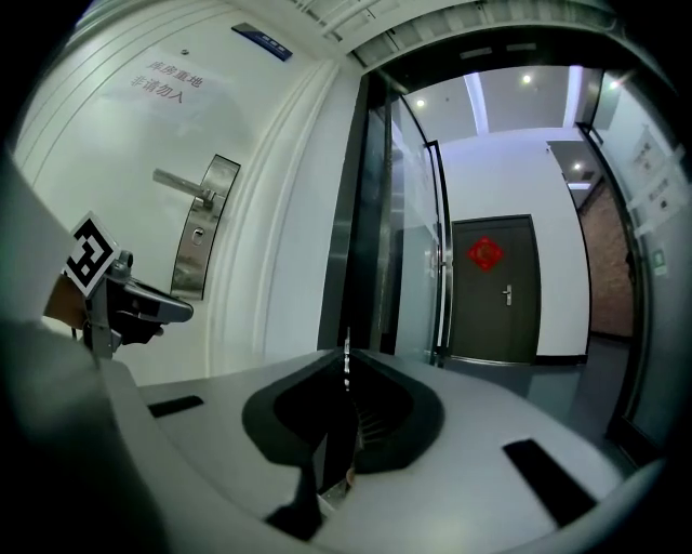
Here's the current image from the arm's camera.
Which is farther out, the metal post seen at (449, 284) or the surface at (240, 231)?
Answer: Probably the metal post seen at (449, 284).
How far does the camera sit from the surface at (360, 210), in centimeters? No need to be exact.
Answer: Somewhere near 50 centimeters.
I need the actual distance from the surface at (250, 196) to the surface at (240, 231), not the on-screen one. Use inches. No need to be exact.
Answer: About 3 inches, straight-line.
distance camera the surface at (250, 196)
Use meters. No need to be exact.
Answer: That's 0.33 meters.
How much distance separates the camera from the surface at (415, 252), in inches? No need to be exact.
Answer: That's 27 inches.
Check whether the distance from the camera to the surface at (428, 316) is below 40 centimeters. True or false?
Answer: false
